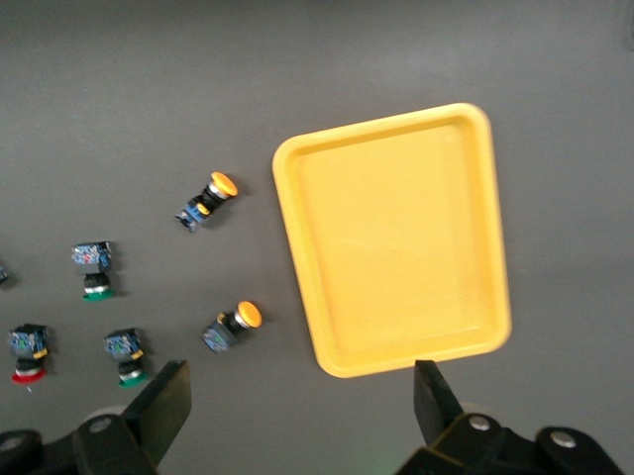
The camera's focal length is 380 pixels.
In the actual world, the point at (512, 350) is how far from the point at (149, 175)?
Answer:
They're about 568 millimeters apart.
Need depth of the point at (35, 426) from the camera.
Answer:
597 millimeters from the camera.
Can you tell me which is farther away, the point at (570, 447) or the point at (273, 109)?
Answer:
The farther one is the point at (273, 109).
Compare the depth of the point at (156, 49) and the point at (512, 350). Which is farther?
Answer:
The point at (512, 350) is the farther one.
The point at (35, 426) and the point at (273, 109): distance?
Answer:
Somewhere around 612 millimeters.
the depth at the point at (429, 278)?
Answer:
Somewhere near 531 millimeters.
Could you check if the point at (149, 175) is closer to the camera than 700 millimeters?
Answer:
Yep.
